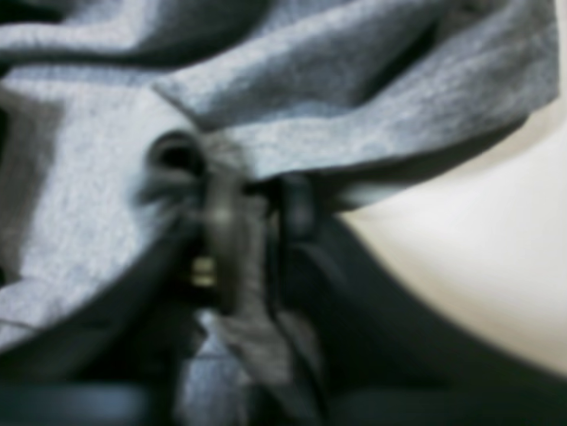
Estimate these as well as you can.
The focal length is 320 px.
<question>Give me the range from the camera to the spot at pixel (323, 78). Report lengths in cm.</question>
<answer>Around 10.0 centimetres</answer>
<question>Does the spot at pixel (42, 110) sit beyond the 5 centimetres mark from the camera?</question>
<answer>Yes</answer>
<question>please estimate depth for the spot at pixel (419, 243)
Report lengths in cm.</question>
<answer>Around 11.3 centimetres</answer>
